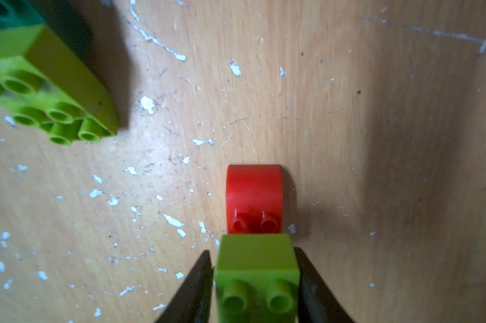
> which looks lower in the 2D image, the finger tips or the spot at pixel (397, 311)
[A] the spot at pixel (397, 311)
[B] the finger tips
[A] the spot at pixel (397, 311)
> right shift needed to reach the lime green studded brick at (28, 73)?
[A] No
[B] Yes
[A] No
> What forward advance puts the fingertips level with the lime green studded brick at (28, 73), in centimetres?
1.2 centimetres
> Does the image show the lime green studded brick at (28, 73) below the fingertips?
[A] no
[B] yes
[A] no
